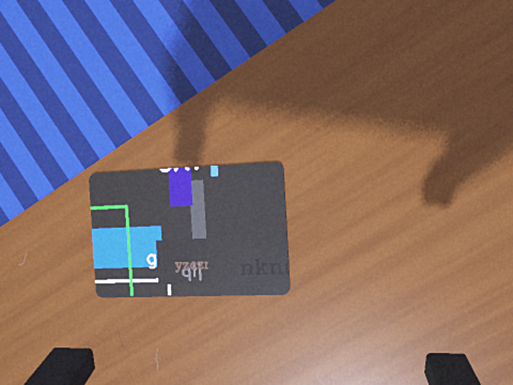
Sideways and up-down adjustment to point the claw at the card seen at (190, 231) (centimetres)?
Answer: Left: 3.5 centimetres / up: 0.7 centimetres
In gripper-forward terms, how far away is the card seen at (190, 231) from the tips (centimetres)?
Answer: 7.4 centimetres
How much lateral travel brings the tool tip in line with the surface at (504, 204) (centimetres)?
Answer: Right: 8.8 centimetres
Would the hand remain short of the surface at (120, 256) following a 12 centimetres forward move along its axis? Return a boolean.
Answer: False
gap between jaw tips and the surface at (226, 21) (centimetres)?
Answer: 13.4 centimetres
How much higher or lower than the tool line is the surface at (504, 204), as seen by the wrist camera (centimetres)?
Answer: Up: 2.4 centimetres
